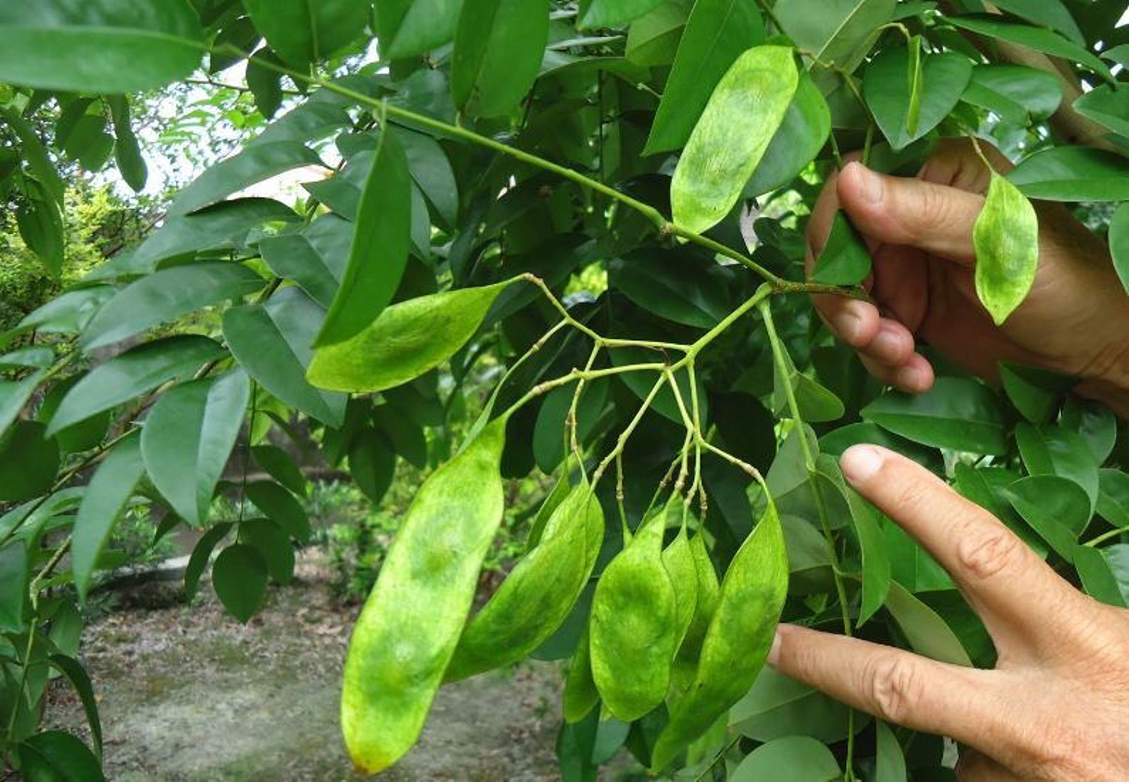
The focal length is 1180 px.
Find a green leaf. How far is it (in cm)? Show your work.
Position in the image: (374, 246)
Opposite edges: (345, 339), (396, 138)
Size in the image = sqrt((396 - 345)^2 + (339 - 138)^2) = 207 px
Real size: about 5.7 cm
Distance from the camera = focal length * real size / size in the image = 1180 * 5.7 / 207 = 32.5 cm
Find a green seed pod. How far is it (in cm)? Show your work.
Position in the image: (421, 605)
Opposite edges: (358, 767), (494, 420)
Size in the image = sqrt((494 - 358)^2 + (767 - 420)^2) = 373 px
Real size: about 10.1 cm
Distance from the camera = focal length * real size / size in the image = 1180 * 10.1 / 373 = 32.0 cm
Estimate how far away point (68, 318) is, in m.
0.424
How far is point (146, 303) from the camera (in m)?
0.386
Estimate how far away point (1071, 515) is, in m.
0.472
